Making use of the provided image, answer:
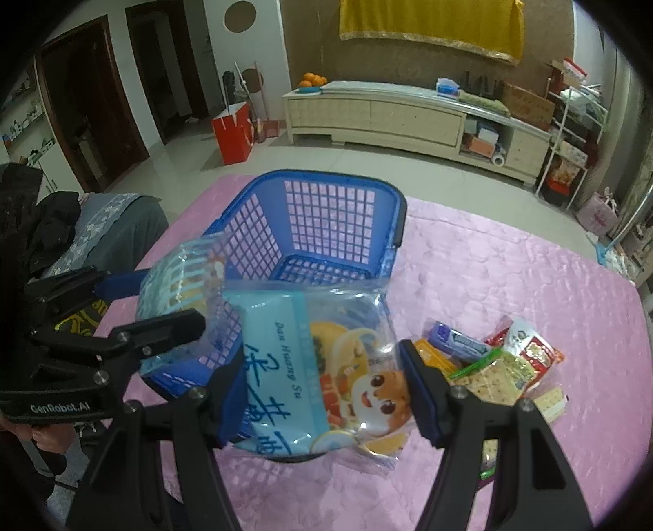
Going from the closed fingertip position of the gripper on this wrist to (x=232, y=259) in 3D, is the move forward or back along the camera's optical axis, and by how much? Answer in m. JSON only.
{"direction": "forward", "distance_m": 0.122}

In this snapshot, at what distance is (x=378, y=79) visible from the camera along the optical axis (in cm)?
127.7

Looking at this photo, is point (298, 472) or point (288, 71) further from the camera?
point (288, 71)

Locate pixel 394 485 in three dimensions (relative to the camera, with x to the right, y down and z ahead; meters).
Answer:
(0.065, 0.205, 0.174)

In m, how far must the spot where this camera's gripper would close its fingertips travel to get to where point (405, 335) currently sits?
0.172

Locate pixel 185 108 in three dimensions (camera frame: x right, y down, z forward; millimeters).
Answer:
(-2036, -2405, 2517)

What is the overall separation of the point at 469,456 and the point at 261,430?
0.069 m

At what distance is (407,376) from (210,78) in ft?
11.599

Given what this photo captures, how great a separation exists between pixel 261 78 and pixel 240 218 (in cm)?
191.6

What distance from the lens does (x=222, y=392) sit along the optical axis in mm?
71

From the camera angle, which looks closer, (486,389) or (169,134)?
(486,389)

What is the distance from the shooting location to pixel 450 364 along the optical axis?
0.239 metres

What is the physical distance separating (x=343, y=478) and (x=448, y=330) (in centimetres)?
19.4

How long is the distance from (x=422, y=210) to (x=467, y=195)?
0.950 metres

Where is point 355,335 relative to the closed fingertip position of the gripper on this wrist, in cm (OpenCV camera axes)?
(1.0, -1.3, -3.2)

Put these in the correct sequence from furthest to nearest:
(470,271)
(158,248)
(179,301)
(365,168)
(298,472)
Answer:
(365,168), (158,248), (470,271), (298,472), (179,301)

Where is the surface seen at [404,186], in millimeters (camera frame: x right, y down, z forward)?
(385, -453, 1163)

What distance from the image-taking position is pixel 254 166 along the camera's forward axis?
4.616ft

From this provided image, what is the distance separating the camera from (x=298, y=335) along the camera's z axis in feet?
0.314

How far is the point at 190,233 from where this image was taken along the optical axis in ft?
1.366

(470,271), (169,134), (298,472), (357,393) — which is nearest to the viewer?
(357,393)

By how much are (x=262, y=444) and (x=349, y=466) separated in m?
0.178

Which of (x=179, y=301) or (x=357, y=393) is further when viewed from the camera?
(x=179, y=301)

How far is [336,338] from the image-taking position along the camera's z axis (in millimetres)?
96

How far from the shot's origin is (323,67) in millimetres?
1308

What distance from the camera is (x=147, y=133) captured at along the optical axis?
1853 millimetres

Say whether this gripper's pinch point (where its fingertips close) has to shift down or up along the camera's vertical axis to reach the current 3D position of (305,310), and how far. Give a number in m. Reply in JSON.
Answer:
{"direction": "up", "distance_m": 0.023}
